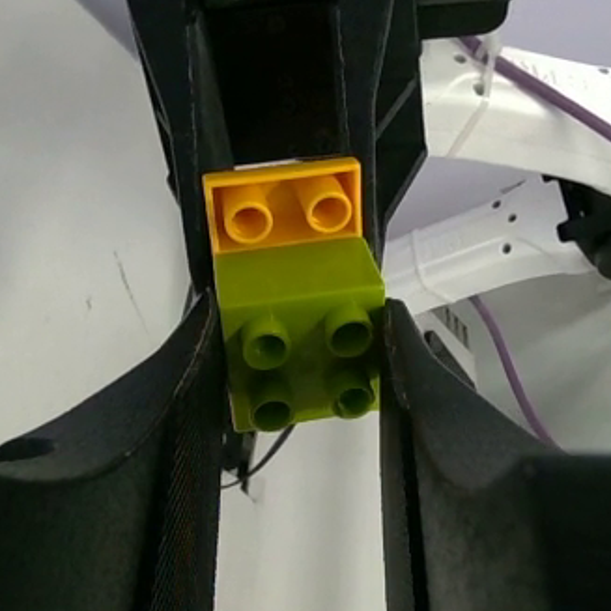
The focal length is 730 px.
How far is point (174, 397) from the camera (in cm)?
9.3
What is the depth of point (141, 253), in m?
0.63
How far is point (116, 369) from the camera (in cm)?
56.2
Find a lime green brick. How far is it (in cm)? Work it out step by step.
Pixel: (299, 305)
Endpoints: (295, 246), (315, 417)
Span in the image = √((315 − 295)² + (417 − 246)²) = 172 px
True span ≈ 3.3 cm
Depth = focal length × true span / span in the image = 730 × 3.3 / 172 = 14.0 cm
